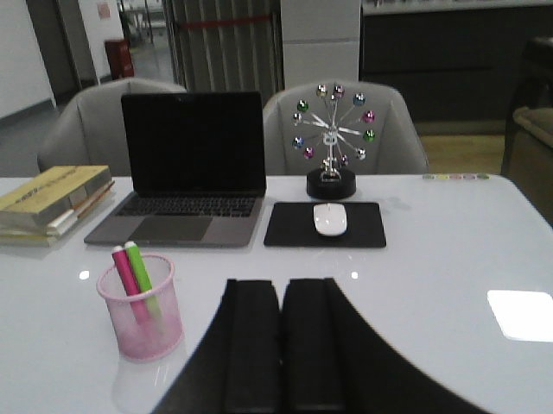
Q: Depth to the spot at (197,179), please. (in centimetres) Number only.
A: 91.8
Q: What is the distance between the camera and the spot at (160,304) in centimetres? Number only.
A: 50.0
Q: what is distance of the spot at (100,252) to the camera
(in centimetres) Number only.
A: 74.7
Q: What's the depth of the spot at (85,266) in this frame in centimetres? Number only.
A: 70.9
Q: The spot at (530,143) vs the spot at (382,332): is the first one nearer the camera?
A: no
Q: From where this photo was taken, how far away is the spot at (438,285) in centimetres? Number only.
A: 60.6
